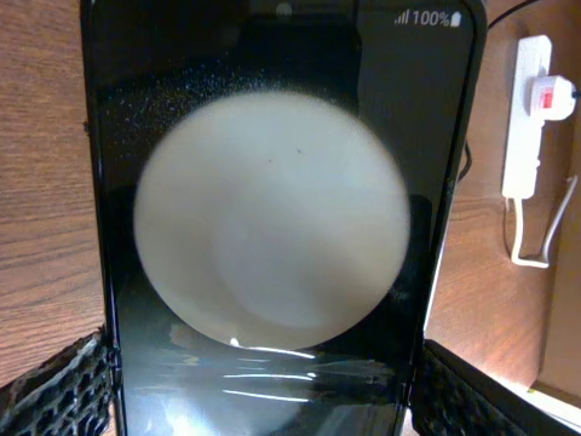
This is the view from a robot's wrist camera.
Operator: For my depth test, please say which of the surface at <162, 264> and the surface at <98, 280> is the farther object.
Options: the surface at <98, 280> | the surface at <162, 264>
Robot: the surface at <98, 280>
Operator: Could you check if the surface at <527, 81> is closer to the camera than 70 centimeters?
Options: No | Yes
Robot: Yes
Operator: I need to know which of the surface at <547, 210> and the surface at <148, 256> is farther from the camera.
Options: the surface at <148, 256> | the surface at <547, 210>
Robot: the surface at <547, 210>
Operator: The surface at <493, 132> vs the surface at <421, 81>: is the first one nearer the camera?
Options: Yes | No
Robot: No
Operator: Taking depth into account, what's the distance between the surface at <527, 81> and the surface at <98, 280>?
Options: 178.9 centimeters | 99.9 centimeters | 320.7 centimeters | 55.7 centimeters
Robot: 55.7 centimeters
